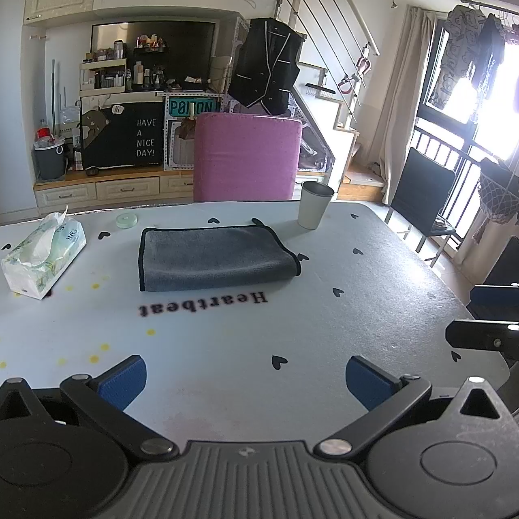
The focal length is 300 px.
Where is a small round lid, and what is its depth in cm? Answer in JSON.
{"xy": [126, 221], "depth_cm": 63.4}
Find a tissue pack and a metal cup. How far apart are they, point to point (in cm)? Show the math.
Tissue pack: pixel (43, 260), depth ≈ 43.7 cm
Metal cup: pixel (314, 204), depth ≈ 68.3 cm
Offset across the image ≈ 53.2 cm
Depth offset = 68.3 - 43.7 = 24.6 cm
Total distance = √(offset across the image² + depth offset²) = √(53.2² + 24.6²) = 58.6 cm
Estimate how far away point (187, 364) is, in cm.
41.6
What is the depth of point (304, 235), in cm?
71.1
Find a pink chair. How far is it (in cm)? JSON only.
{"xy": [248, 156], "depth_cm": 192.6}
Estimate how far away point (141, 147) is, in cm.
192.9
